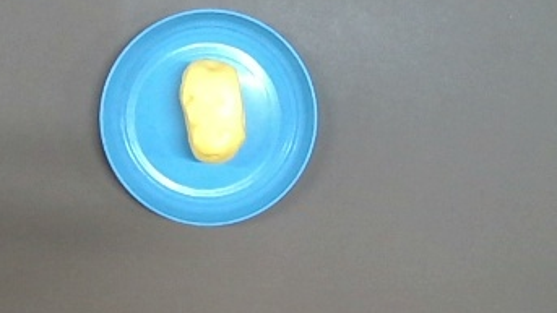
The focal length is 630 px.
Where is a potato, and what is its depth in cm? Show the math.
Position in the image: (210, 111)
Edge pixels: (206, 60), (220, 163)
Size in pixels = sqrt((220 - 206)**2 + (163 - 60)**2) = 104 px
Real size ~ 9.1 cm
Depth = focal length * real size / size in pixels = 630 * 9.1 / 104 = 55.1 cm
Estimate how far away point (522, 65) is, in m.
0.60
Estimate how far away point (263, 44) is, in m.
0.58
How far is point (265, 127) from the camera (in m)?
0.59
